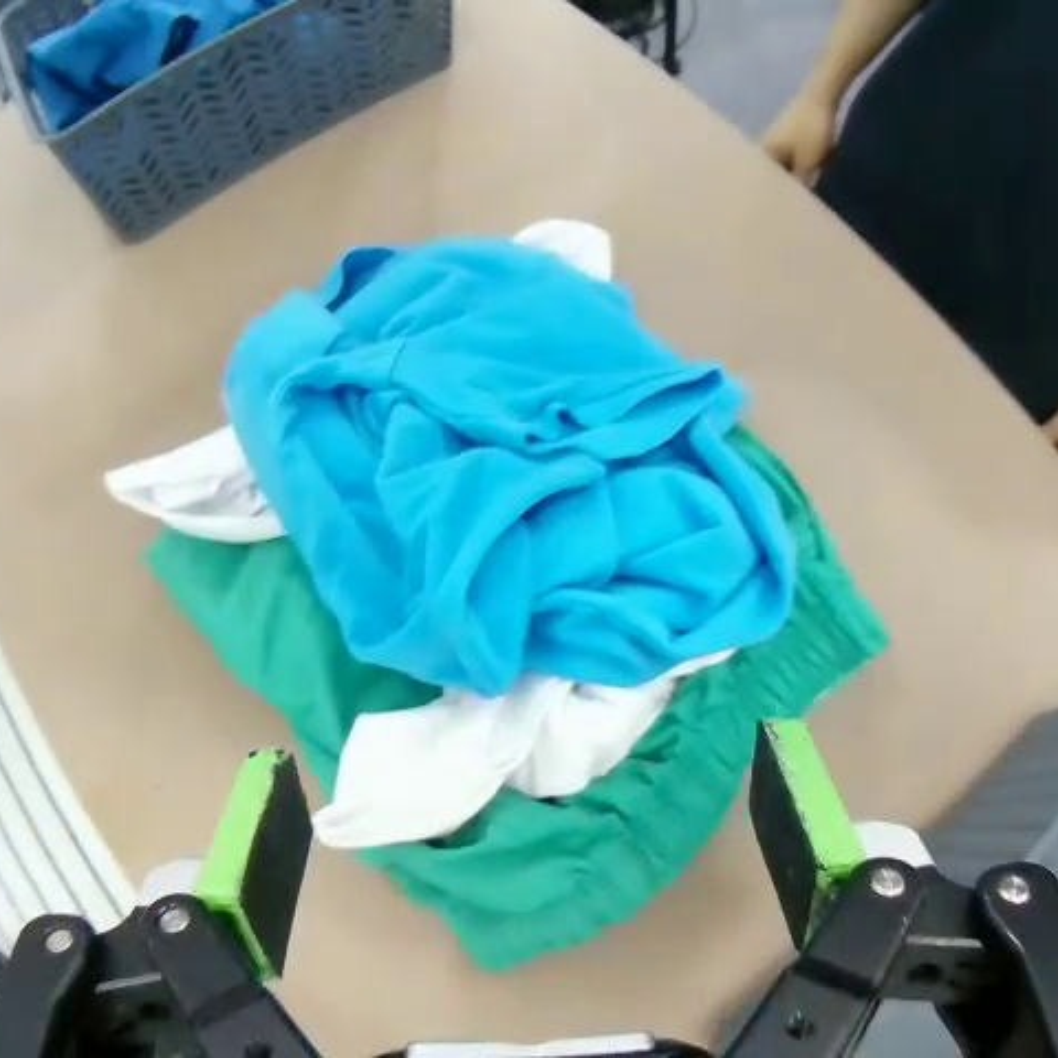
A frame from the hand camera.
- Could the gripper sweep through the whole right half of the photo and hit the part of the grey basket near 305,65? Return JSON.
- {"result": "no"}
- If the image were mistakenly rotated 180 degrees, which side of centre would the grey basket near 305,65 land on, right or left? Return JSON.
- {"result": "right"}
